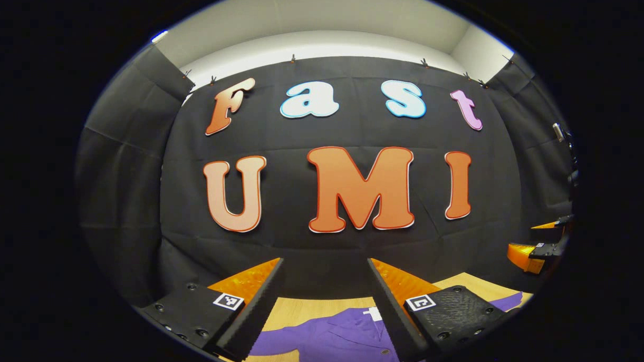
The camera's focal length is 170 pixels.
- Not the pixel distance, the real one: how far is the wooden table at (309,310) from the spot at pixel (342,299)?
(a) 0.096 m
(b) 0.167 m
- (b)
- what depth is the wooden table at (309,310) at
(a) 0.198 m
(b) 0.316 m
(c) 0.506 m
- (c)
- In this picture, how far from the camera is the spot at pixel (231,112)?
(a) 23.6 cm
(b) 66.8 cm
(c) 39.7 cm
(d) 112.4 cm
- (b)
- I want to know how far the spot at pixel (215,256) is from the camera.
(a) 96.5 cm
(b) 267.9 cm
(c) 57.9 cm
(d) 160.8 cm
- (c)
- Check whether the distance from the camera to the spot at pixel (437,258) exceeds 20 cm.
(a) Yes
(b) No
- (a)
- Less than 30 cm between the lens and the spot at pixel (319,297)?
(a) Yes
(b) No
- (b)
